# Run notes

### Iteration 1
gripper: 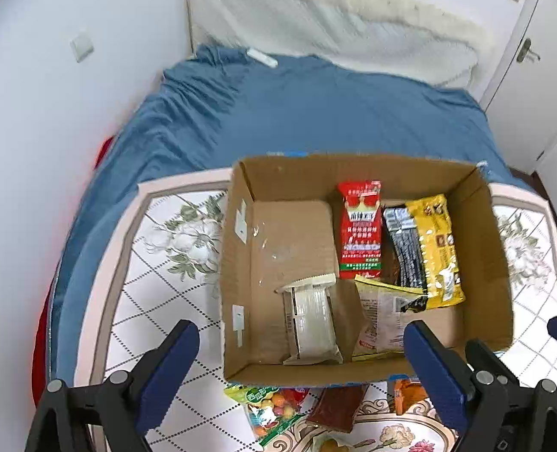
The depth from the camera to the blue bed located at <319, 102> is 87 centimeters.

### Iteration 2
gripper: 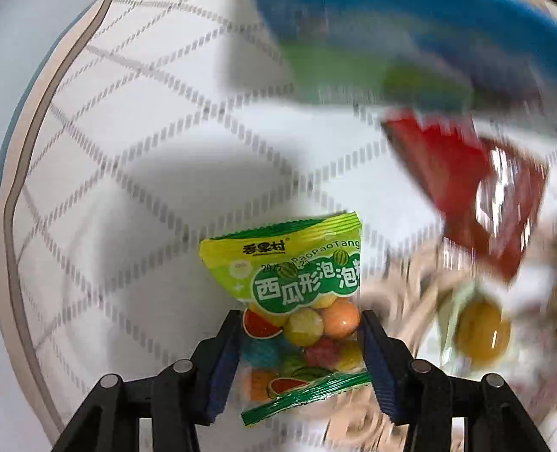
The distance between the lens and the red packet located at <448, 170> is 12 centimeters.
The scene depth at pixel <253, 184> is 12 centimeters.

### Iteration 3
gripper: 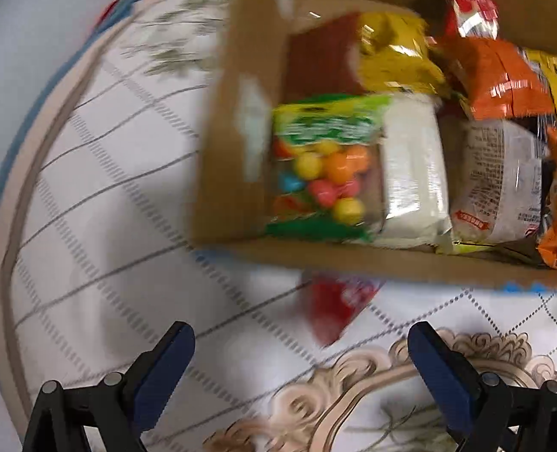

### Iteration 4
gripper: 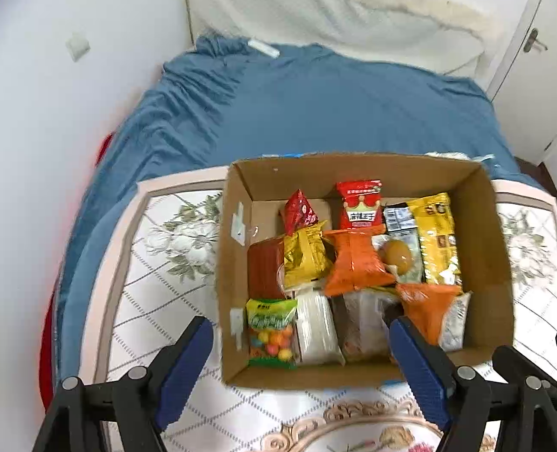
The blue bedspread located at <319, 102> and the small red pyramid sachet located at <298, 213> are 65 centimeters apart.
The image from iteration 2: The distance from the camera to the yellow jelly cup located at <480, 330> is 11 centimeters.
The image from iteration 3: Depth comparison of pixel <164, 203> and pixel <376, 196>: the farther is pixel <164, 203>.
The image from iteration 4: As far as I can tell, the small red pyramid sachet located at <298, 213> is 32 centimeters from the camera.
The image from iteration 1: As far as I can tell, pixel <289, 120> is 82 centimeters from the camera.
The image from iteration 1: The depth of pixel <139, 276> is 34 centimeters.
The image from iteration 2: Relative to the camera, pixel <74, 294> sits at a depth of 11 centimeters.
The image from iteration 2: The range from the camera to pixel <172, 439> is 4 centimeters.
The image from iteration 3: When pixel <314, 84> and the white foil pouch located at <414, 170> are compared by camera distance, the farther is pixel <314, 84>.
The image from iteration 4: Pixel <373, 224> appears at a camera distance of 33 centimeters.
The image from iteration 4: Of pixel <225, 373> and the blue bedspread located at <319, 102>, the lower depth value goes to pixel <225, 373>.
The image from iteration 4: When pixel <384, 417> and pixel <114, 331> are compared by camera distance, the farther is pixel <114, 331>.
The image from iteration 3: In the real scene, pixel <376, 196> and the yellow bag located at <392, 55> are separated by 10 centimeters, point to point.
